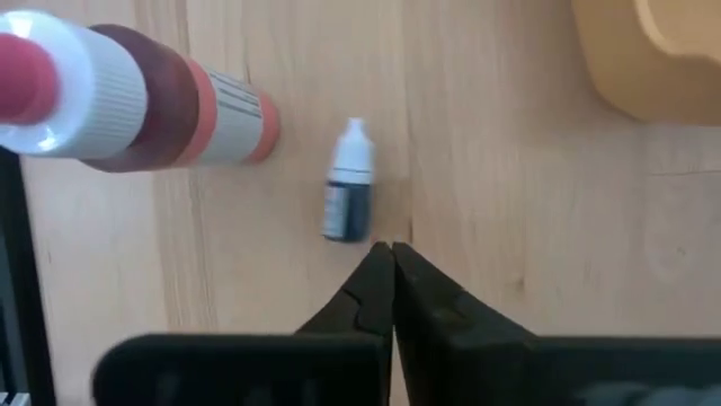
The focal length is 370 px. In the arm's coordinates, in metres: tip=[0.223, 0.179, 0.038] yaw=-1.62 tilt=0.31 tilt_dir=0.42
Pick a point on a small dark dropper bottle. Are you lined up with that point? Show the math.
Small dark dropper bottle: pixel (347, 201)
Going straight down, the gripper lands at: (400, 234)
Offset right in the picture ≈ -0.020 m
Offset up in the picture ≈ 0.016 m
Picture right, in the arm's axes = (cos(yaw), sin(yaw)) = (cos(-1.62), sin(-1.62)) = (-0.049, -0.999)
Picture up, in the arm's axes = (-sin(yaw), cos(yaw)) = (0.999, -0.049)
Move = offset right × picture right + offset up × picture up = -0.020 × (-0.049, -0.999) + 0.016 × (0.999, -0.049) = (0.017, 0.019) m
Target = tip + move = (0.223, 0.179) + (0.017, 0.019) = (0.240, 0.198) m
Distance to move = √(0.017² + 0.019²) = 0.025 m
Lined up (within 0.02 m)? 0.025 ≥ 0.02, so no
